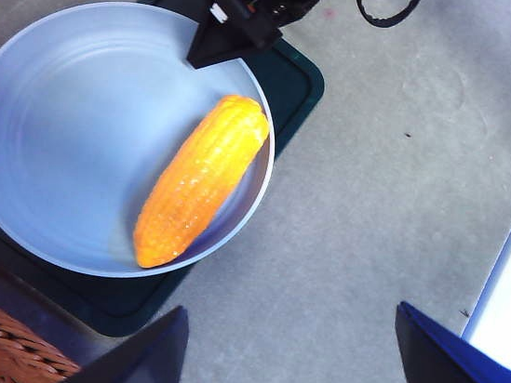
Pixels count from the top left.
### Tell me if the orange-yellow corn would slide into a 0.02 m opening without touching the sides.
No

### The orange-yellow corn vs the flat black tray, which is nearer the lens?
The orange-yellow corn

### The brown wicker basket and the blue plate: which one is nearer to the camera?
The brown wicker basket

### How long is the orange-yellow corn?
0.142 m

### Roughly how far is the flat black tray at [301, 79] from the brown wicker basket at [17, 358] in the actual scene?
0.292 m

